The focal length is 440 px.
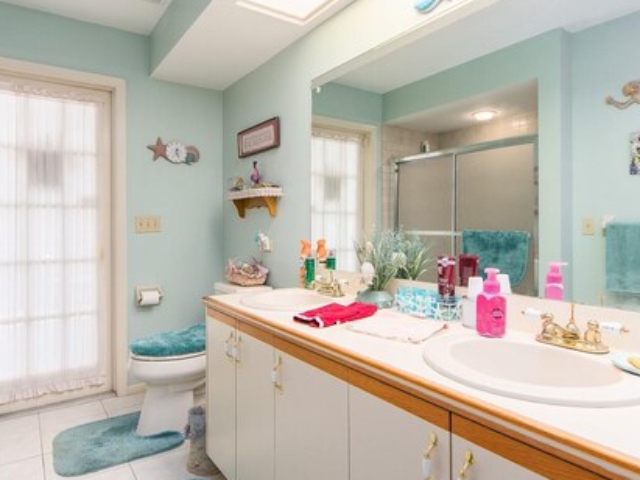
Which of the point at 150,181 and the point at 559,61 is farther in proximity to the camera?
the point at 150,181

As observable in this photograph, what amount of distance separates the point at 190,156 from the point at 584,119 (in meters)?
2.45

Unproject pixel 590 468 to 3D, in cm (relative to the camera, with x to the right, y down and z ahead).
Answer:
(41, 34, 69)

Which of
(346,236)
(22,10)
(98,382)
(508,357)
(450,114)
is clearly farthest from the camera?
(98,382)

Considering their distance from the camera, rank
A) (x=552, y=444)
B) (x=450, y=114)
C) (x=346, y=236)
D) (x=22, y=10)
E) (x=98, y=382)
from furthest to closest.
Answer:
(x=98, y=382) > (x=22, y=10) > (x=346, y=236) > (x=450, y=114) > (x=552, y=444)

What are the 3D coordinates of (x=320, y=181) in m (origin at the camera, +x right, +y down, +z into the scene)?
(0.00, -0.30, 2.13)

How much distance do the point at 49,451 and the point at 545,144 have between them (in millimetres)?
2609

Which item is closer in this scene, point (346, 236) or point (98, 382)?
point (346, 236)

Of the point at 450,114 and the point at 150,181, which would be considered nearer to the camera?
the point at 450,114

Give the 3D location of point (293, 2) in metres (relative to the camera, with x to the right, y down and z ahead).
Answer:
(-0.12, -1.10, 1.92)

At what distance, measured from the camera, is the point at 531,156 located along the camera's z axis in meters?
1.29

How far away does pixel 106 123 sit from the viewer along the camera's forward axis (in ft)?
9.22

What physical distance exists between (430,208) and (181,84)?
2124 millimetres

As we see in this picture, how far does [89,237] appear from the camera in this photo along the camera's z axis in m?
2.80

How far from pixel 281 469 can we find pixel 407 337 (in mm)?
624

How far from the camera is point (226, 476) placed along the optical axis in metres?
1.87

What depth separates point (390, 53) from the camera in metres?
1.67

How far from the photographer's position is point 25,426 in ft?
8.31

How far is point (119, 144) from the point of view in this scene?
9.05 ft

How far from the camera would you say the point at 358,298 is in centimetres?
181

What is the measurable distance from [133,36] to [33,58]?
606 millimetres

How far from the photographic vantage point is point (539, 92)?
4.15ft

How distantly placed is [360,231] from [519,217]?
28.8 inches
